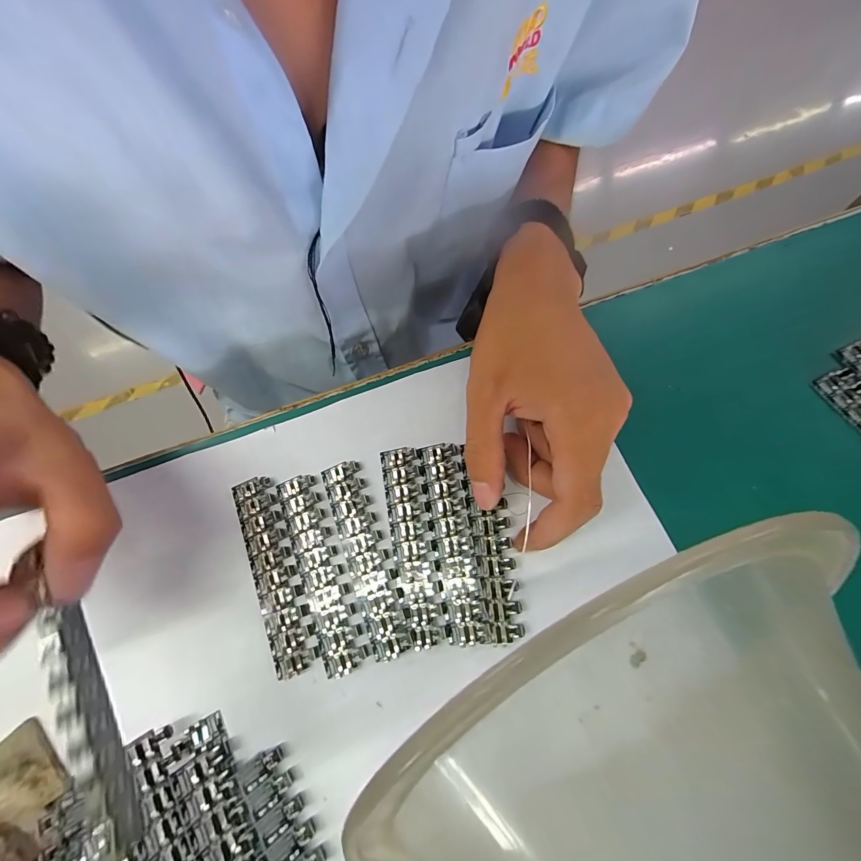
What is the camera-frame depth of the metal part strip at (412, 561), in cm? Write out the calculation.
Opposite edges: (396, 449), (426, 648)
Physical span parallel to the image plane ≈ 11.6 cm
Span in pixels = √((426 - 396)² + (648 - 449)²) = 201 px
Focal length ≈ 380 px
Distance = focal length · physical span / span in pixels = 380 · 11.6 / 201 = 21.9 cm
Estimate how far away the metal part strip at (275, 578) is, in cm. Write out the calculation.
Opposite edges: (251, 478), (300, 674)
Physical span parallel to the image plane ≈ 11.5 cm
Span in pixels = √((300 - 251)² + (674 - 478)²) = 202 px
Distance = focal length · physical span / span in pixels = 380 · 11.5 / 202 = 21.6 cm
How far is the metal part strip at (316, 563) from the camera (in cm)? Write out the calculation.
Opposite edges: (296, 477), (348, 674)
Physical span parallel to the image plane ≈ 11.6 cm
Span in pixels = √((348 - 296)² + (674 - 477)²) = 204 px
Distance = focal length · physical span / span in pixels = 380 · 11.6 / 204 = 21.6 cm
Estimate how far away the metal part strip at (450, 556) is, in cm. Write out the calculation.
Opposite edges: (438, 445), (466, 645)
Physical span parallel to the image plane ≈ 11.5 cm
Span in pixels = √((466 - 438)² + (645 - 445)²) = 202 px
Distance = focal length · physical span / span in pixels = 380 · 11.5 / 202 = 21.6 cm
